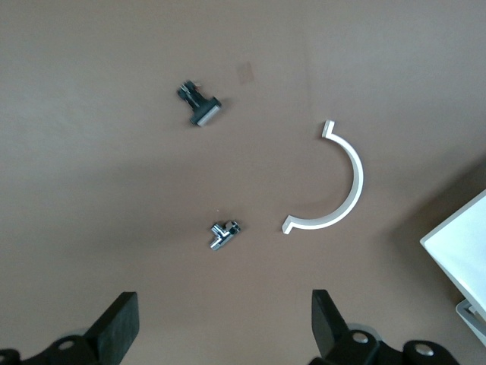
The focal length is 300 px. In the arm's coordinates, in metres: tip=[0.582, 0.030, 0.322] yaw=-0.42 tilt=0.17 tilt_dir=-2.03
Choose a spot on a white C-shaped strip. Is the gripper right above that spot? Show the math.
White C-shaped strip: pixel (292, 222)
Going straight down, the gripper lands at: (240, 172)
Gap right in the picture ≈ 0.086 m
Gap up in the picture ≈ -0.083 m
Picture right, in the arm's axes = (cos(yaw), sin(yaw)) = (cos(-0.42), sin(-0.42)) = (0.913, -0.408)
Picture up, in the arm's axes = (-sin(yaw), cos(yaw)) = (0.408, 0.913)
Move = gap right * picture right + gap up * picture up = 0.086 * (0.913, -0.408) + (-0.083) * (0.408, 0.913) = (0.045, -0.111) m
Goal = tip + move = (0.582, 0.030) + (0.045, -0.111) = (0.627, -0.081) m
Length of the move = sqrt(0.045^2 + (-0.111)^2) = 0.120 m
Lined up (within 0.02 m)? 0.120 >= 0.02, so no
